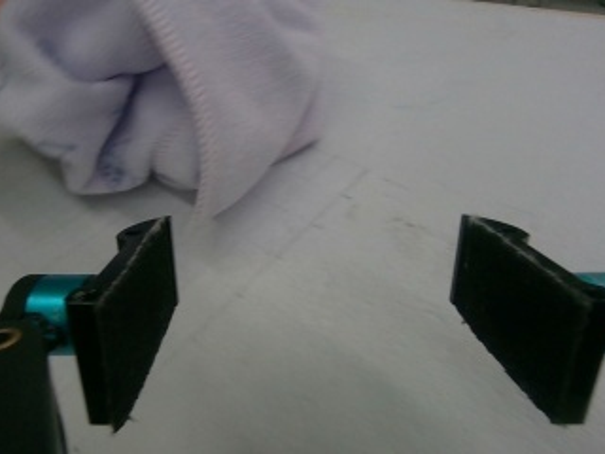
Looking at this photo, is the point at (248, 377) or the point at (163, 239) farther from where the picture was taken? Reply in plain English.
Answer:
The point at (248, 377) is more distant.
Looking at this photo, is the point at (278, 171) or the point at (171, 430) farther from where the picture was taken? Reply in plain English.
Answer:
The point at (278, 171) is more distant.
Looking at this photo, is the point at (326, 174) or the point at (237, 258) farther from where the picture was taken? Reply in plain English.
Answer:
The point at (326, 174) is more distant.
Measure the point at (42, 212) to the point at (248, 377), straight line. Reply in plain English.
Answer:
Around 142 millimeters.
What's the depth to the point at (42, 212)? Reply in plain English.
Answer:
Estimated at 197 millimeters.
